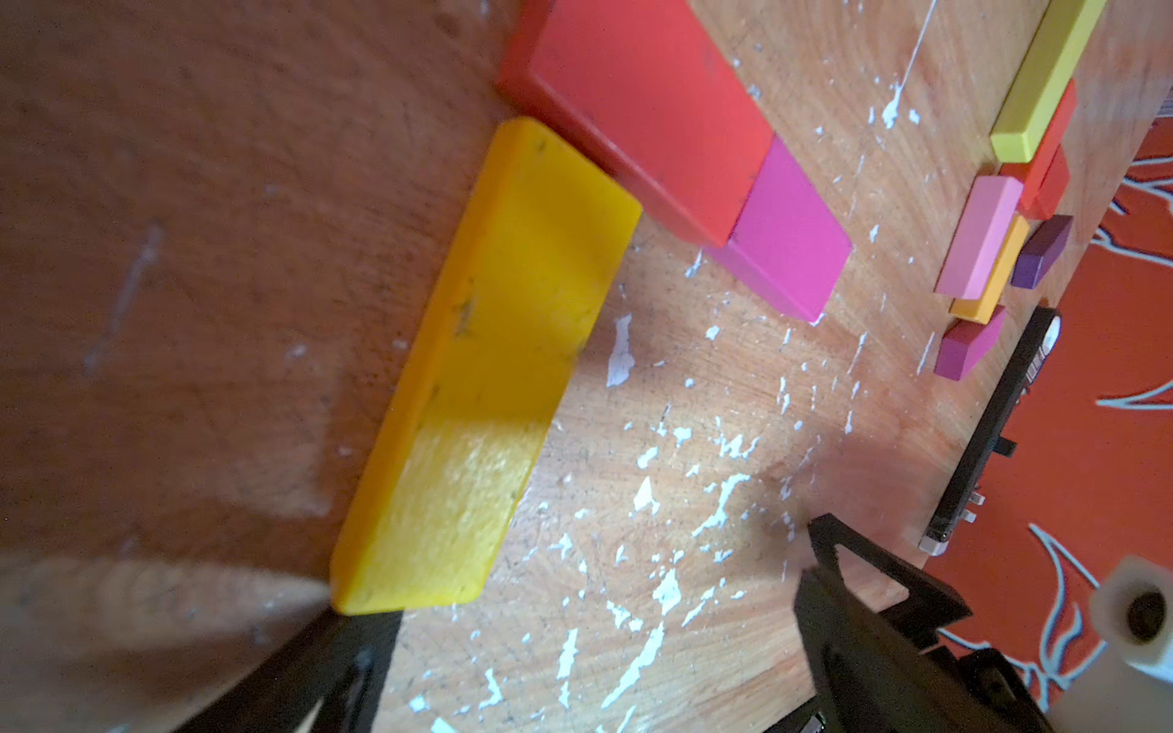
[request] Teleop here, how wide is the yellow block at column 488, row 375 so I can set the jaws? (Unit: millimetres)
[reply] About 30 mm
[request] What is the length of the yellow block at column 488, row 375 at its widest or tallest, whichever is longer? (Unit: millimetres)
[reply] About 90 mm
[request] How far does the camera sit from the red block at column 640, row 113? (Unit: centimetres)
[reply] About 8 cm
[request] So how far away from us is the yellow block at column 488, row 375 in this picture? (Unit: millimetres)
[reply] About 78 mm
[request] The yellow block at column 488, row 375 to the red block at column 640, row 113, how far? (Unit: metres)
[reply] About 0.05 m
